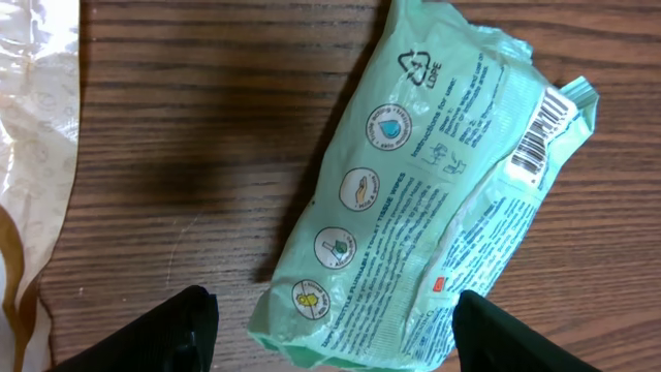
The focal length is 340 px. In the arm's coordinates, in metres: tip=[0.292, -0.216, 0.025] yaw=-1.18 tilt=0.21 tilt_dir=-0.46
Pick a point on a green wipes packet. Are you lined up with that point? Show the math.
Green wipes packet: pixel (414, 196)
Going straight down, the gripper lands at: (324, 291)
Offset right in the picture ≈ 0.027 m
Offset up in the picture ≈ 0.028 m
Picture right, in the arm's axes = (cos(yaw), sin(yaw)) = (cos(-1.18), sin(-1.18)) = (0.381, -0.925)
Picture up, in the arm's axes = (-sin(yaw), cos(yaw)) = (0.925, 0.381)
Move = offset right × picture right + offset up × picture up = 0.027 × (0.381, -0.925) + 0.028 × (0.925, 0.381) = (0.036, -0.014) m
Goal = tip + move = (0.292, -0.216) + (0.036, -0.014) = (0.328, -0.230) m
Distance to move = √(0.036² + (-0.014)²) = 0.039 m
Lined up (within 0.02 m)? 0.039 ≥ 0.02, so no
